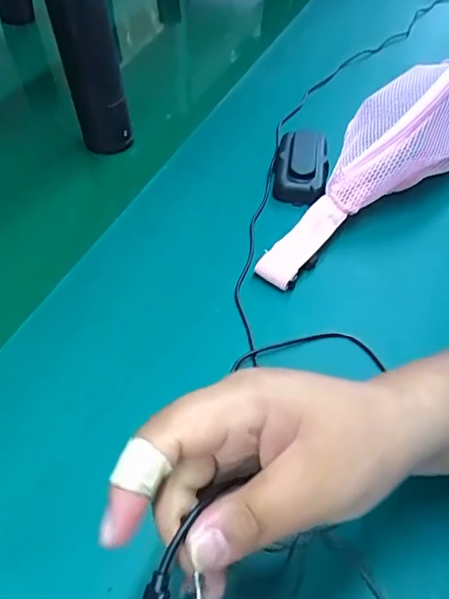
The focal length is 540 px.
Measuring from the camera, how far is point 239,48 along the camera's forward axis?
6.431 ft

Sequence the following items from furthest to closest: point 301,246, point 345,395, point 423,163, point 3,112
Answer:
point 3,112 > point 423,163 > point 301,246 > point 345,395

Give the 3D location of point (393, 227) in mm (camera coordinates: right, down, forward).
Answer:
(162, -69, 513)

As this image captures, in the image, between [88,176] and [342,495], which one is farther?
[88,176]

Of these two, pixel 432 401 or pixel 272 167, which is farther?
pixel 272 167

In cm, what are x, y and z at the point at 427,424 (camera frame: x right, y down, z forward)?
(8.6, 5.3, 23.1)

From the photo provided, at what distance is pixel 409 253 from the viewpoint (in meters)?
0.540

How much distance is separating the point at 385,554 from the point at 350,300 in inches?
9.34

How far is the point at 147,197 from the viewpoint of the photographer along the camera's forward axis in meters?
0.586

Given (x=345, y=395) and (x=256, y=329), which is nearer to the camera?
(x=345, y=395)

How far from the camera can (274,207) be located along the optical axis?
1.688 feet

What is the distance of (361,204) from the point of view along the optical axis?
0.483 m

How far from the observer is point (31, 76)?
2.924 ft

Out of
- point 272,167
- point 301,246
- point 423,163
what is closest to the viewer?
point 301,246

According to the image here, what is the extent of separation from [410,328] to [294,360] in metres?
0.205

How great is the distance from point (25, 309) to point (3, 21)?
0.524 meters

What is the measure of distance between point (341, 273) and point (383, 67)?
0.555 metres

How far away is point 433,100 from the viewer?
49.2cm

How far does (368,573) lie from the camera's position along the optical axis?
301mm

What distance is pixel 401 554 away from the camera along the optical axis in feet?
1.023

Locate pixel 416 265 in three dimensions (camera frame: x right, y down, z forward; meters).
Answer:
(0.196, -0.035, 0.550)

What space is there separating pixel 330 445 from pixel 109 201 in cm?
93.2

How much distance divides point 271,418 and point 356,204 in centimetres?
32.5
